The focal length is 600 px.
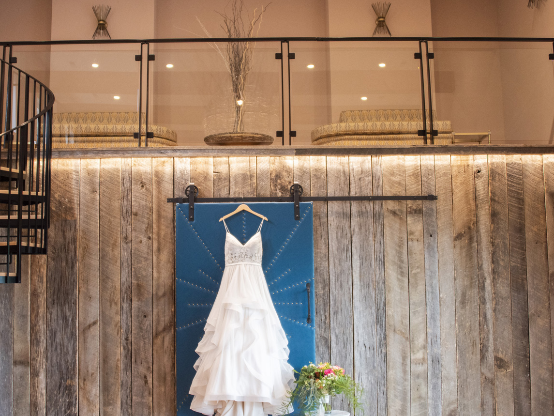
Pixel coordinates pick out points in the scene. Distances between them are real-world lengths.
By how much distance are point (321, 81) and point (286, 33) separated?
6.76 feet

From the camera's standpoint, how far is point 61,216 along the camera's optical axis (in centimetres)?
483

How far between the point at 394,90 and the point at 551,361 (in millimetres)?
2534

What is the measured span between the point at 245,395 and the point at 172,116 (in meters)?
2.30

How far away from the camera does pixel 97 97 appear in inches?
194

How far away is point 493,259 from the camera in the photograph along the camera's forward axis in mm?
5054

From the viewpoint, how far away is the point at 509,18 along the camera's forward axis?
6.67 meters

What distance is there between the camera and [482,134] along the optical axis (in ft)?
16.7

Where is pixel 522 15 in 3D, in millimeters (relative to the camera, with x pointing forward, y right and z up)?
(6317, 2500, 1969)

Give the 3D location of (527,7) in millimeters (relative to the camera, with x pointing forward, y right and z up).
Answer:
(6216, 2502, 2019)

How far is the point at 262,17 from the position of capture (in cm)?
693

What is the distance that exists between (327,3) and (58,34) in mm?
3043

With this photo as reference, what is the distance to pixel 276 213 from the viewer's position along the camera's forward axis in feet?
16.0

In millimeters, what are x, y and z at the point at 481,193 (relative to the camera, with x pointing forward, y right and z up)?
(5110, 1689, 117)

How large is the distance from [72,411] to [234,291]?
164 cm

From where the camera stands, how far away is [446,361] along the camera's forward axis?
4910 millimetres

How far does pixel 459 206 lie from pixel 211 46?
2479 mm

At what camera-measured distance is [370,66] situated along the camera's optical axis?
5.20m
